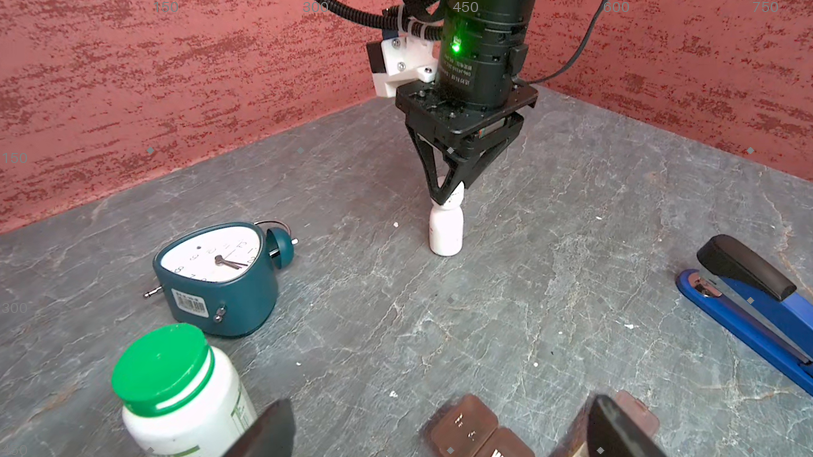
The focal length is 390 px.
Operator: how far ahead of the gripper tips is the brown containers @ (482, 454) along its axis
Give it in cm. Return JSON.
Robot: {"result_cm": 8.3}
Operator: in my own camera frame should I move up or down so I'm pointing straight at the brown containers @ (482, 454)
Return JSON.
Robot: {"result": "down"}
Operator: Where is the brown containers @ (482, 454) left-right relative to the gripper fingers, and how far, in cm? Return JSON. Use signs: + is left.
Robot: {"left_cm": -2.8}
